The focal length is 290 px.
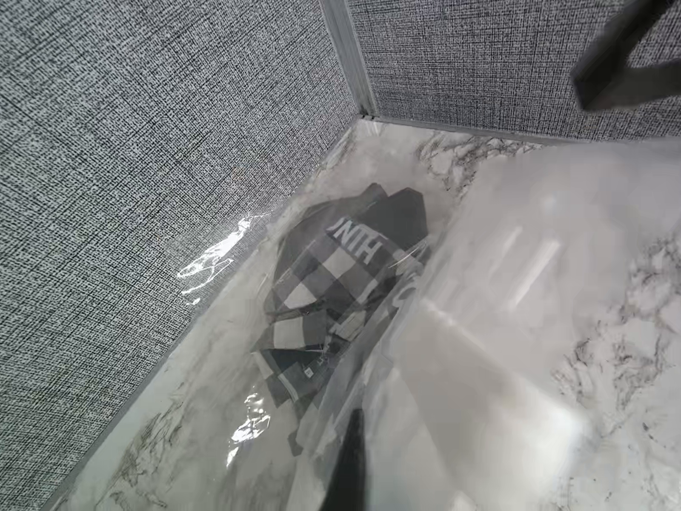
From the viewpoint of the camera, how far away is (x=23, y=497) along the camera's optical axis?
1.524ft

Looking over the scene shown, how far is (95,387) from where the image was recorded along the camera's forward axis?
529 mm

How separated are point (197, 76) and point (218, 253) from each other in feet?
0.950

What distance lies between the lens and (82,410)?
52.1cm

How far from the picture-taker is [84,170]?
43.9cm

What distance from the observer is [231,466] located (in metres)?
0.370

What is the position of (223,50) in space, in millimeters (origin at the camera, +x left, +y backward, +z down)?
(202, -523, -337)

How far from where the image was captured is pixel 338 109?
68.8 cm

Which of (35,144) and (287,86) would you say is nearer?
(35,144)

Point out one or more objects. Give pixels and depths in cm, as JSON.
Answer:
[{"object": "dark checked folded shirt", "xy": [342, 282], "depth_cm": 44.0}]

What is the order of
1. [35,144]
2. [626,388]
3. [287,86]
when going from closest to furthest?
1. [626,388]
2. [35,144]
3. [287,86]

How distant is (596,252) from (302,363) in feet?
1.321

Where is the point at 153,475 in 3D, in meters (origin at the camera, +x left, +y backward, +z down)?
(0.254, -0.403, 0.280)

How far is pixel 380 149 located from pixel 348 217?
161 mm

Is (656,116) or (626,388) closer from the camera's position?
(626,388)

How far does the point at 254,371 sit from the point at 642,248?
20.63 inches

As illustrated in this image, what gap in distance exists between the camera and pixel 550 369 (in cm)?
29.2

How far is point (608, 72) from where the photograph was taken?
0.294 feet
